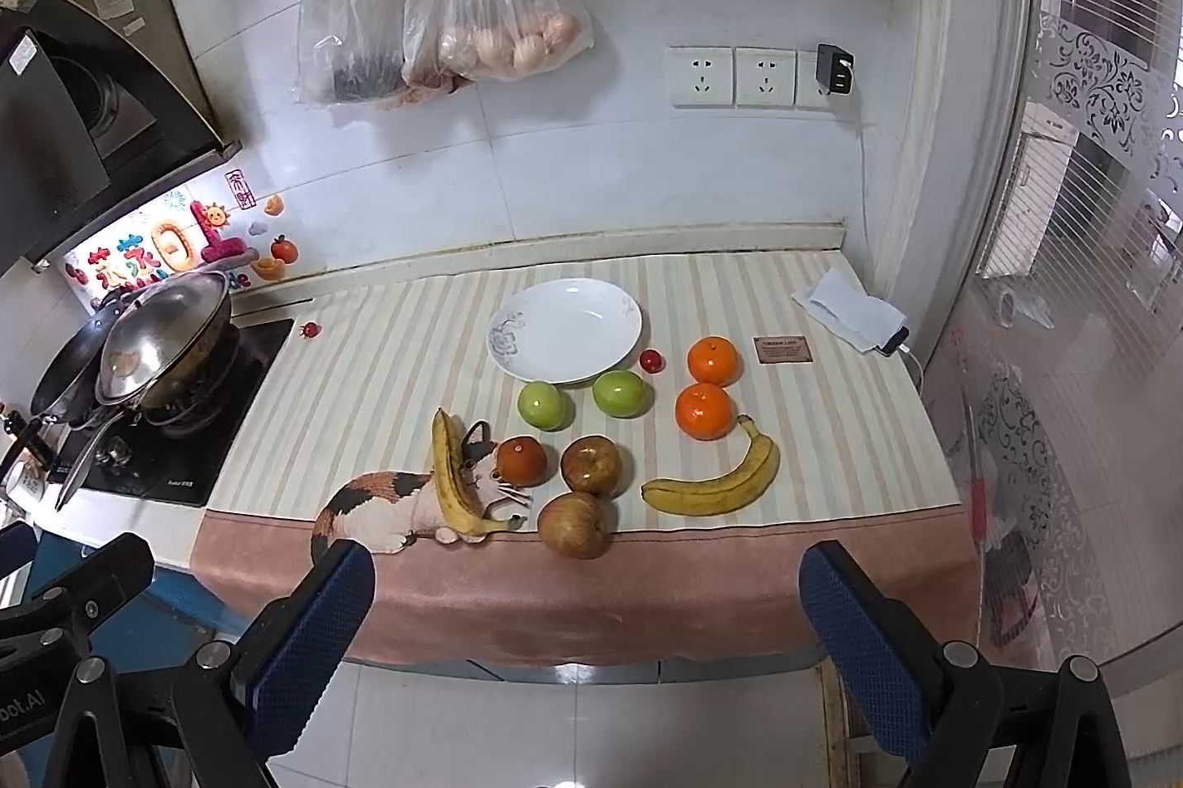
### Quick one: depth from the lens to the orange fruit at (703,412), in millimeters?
I'd estimate 563 mm.

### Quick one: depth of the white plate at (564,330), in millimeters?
I'd estimate 727 mm.

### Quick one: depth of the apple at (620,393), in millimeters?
I'd estimate 585 mm.

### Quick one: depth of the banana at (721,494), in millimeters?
I'd estimate 507 mm.

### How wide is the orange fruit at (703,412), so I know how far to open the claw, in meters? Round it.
0.07 m, roughly.

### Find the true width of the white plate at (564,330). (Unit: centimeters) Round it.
Just about 21 cm.

